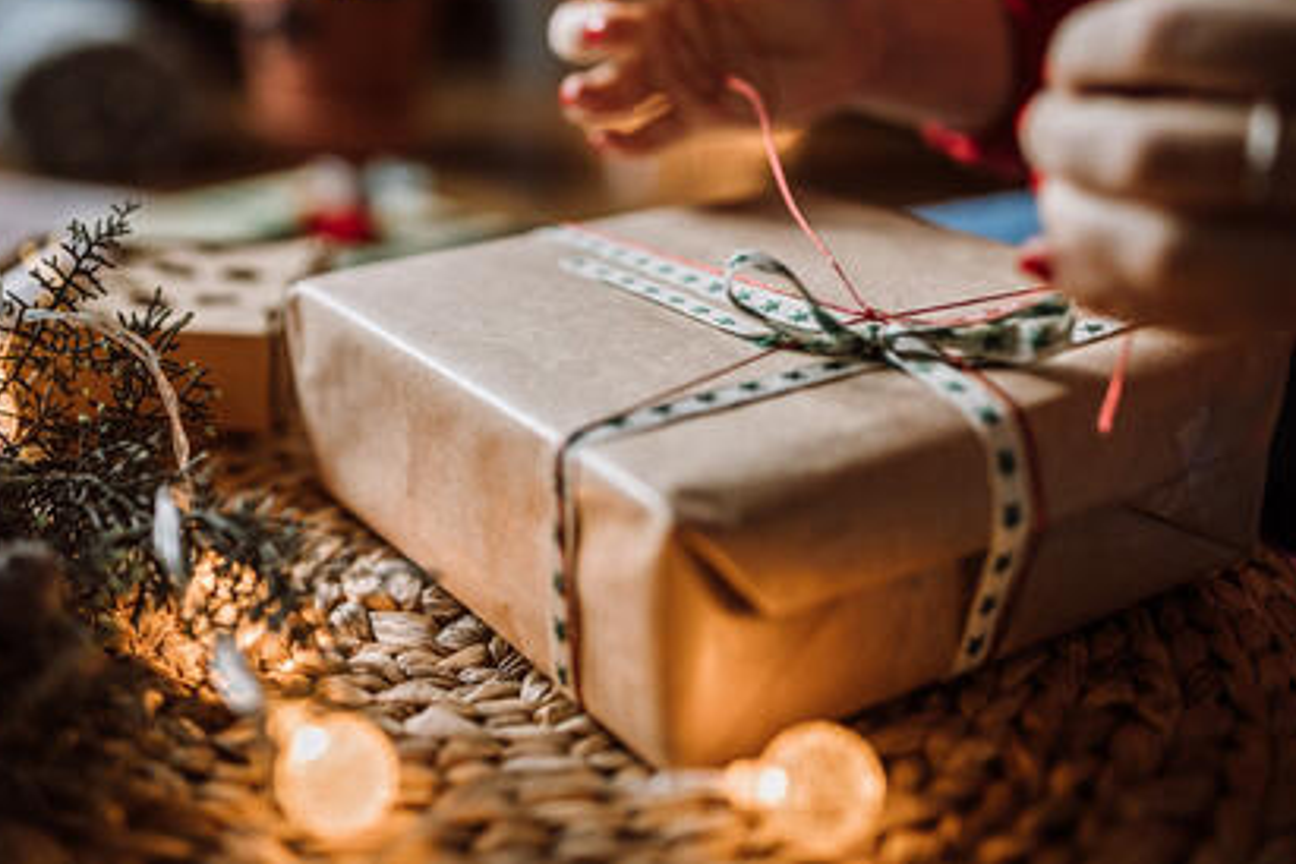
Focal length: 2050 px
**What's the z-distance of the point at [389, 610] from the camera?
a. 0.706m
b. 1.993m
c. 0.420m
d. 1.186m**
a

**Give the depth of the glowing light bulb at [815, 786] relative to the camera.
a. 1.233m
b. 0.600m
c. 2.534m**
b

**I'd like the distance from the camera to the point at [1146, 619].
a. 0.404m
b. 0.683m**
b

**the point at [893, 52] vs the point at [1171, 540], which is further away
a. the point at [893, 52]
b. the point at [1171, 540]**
a

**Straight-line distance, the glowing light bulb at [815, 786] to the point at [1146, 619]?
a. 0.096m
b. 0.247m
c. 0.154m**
c

